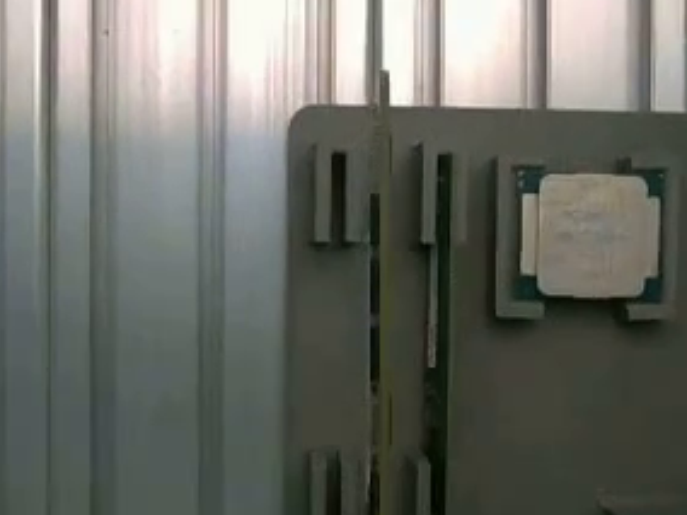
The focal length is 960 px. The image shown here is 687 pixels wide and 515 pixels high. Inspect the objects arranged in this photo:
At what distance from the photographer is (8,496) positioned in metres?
0.341

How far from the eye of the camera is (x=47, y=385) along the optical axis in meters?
0.342

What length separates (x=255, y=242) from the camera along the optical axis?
1.132ft

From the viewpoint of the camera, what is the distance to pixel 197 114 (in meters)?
0.345

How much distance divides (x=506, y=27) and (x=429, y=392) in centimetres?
13.6

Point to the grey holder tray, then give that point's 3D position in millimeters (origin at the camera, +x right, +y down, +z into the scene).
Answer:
(572, 424), at (82, 60, 348)

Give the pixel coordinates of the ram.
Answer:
(383, 327)

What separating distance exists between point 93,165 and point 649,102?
20.7 cm

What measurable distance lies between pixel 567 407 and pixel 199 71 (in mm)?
181

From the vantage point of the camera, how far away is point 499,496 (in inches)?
13.64

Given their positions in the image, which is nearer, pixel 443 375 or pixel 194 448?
pixel 443 375

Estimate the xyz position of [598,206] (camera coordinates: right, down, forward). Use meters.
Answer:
(0.088, -0.018, 0.334)

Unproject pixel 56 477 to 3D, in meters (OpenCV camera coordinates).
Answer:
(-0.105, 0.080, 0.343)

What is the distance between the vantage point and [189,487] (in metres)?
0.345

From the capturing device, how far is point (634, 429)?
0.350 metres

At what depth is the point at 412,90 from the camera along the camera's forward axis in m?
0.350

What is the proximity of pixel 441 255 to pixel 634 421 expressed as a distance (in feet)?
0.321
